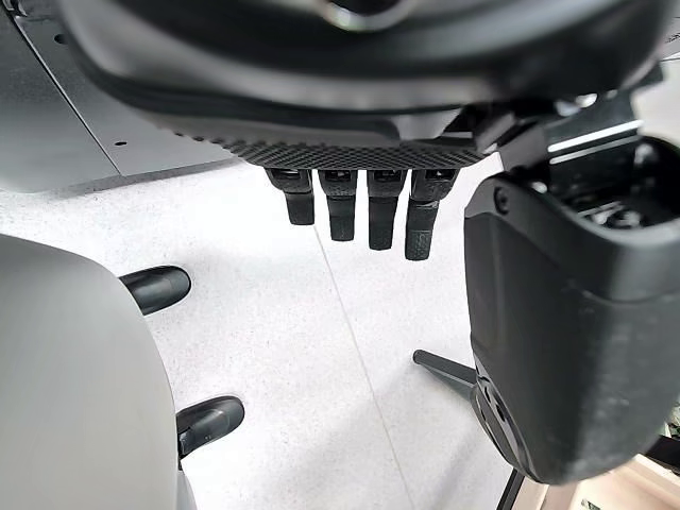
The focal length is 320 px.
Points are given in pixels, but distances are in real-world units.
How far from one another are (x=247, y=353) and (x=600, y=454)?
568 millimetres

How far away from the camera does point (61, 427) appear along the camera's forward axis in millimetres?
120

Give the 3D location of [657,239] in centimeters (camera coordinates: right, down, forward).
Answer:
(5.2, -0.5, 5.6)

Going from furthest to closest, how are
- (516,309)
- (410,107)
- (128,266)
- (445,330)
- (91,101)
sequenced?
(445,330) → (128,266) → (91,101) → (516,309) → (410,107)

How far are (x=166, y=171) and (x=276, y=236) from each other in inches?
8.04

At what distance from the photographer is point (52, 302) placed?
0.491 feet

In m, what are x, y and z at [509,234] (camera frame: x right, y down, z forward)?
(0.036, -0.008, 0.075)

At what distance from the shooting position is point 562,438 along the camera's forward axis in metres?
0.078

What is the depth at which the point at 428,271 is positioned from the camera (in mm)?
759

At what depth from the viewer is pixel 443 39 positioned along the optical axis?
0.051 metres

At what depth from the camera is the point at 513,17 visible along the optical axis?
0.048 meters

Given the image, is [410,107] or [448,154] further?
[448,154]

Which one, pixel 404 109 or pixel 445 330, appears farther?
pixel 445 330

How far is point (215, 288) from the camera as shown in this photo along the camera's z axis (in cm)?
55.5

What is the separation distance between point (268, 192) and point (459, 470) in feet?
2.537

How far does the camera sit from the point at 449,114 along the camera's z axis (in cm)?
6.0

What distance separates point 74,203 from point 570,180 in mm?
619

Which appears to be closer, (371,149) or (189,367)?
(371,149)

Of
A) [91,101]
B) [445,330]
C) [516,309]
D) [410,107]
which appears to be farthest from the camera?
[445,330]

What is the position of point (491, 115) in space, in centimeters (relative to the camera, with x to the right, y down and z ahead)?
(2.8, -3.1, 6.7)

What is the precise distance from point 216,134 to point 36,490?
0.133 m

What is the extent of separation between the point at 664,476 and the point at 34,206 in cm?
83.5

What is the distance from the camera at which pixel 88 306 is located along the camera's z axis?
16.7 cm
